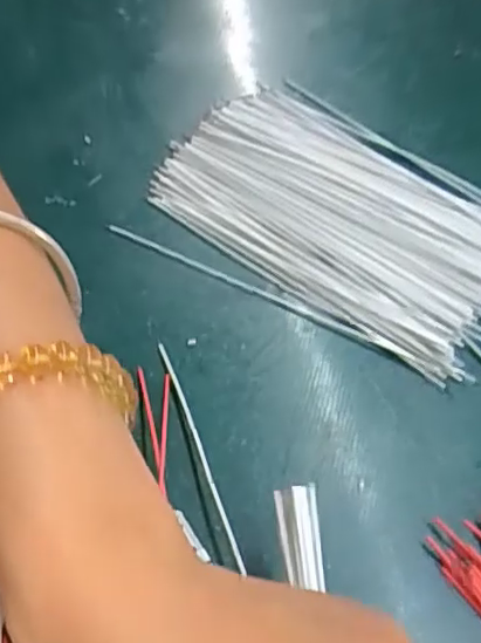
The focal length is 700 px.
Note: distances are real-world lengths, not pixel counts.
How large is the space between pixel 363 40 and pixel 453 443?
21.0 centimetres

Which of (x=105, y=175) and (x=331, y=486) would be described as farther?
(x=105, y=175)

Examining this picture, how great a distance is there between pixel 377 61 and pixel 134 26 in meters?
0.119

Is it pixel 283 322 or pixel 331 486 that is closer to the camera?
pixel 331 486

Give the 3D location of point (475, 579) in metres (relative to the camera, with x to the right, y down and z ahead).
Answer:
(0.072, 0.080, 0.210)

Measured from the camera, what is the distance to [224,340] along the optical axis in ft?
0.869

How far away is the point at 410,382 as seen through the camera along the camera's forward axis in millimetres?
260

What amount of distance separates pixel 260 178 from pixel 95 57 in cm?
11.6

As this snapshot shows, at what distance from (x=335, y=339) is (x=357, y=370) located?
0.016 metres

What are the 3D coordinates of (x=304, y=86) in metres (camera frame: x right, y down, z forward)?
(0.027, -0.101, 0.353)

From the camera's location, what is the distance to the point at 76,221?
0.300 metres

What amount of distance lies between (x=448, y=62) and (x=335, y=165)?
3.43 inches

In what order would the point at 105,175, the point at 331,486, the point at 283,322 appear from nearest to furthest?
the point at 331,486, the point at 283,322, the point at 105,175

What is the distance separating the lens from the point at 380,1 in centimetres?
38.4

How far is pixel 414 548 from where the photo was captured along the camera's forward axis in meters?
0.221

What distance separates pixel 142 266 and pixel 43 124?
0.294ft

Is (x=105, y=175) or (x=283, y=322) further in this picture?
(x=105, y=175)

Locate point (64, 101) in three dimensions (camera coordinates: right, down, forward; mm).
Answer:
(-81, -95, 340)

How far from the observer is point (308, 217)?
0.300 meters

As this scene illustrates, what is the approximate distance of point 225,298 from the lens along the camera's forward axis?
278 mm

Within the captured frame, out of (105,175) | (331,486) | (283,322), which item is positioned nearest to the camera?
(331,486)

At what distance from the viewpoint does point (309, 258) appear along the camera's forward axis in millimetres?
291

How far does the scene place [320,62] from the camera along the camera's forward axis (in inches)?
14.31
